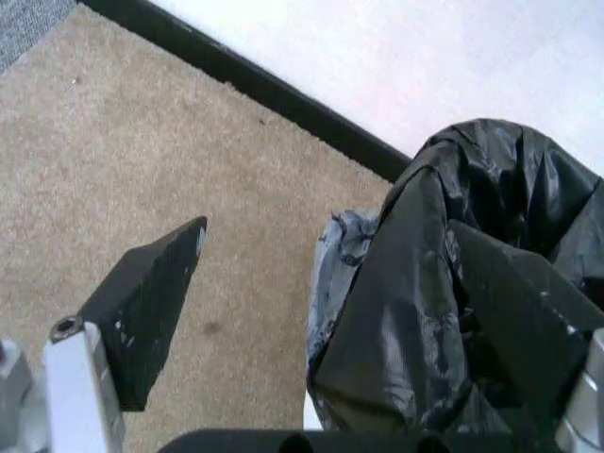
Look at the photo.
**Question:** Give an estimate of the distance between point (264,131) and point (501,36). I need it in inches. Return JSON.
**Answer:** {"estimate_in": 13.7}

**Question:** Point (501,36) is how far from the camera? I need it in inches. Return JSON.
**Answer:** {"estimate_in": 14.9}

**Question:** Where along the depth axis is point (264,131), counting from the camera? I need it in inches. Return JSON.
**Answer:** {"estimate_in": 20.6}

